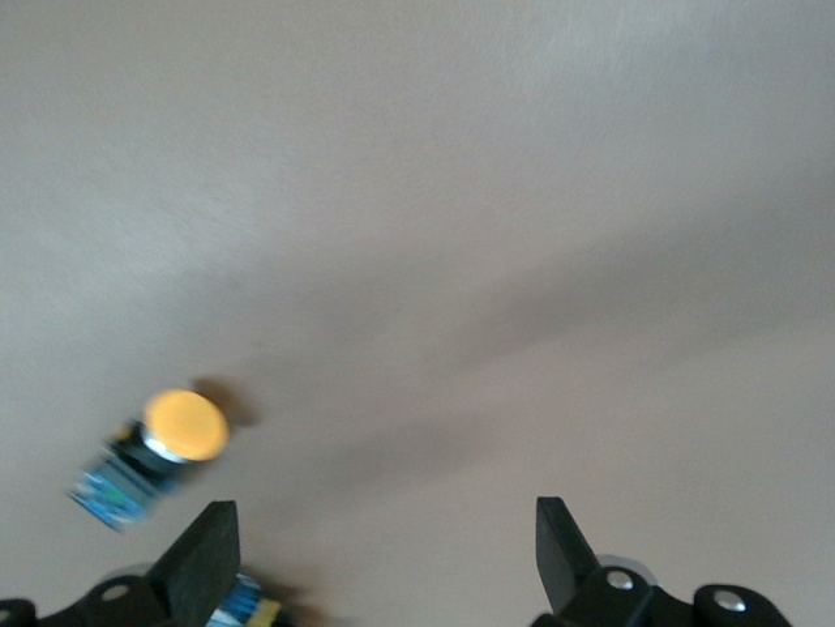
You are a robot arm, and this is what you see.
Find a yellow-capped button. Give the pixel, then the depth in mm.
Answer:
<184, 425>, 246 millimetres
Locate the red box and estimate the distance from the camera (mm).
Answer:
I can't see the red box here.
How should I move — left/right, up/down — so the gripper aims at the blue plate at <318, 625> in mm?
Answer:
The camera can't see the blue plate from here.
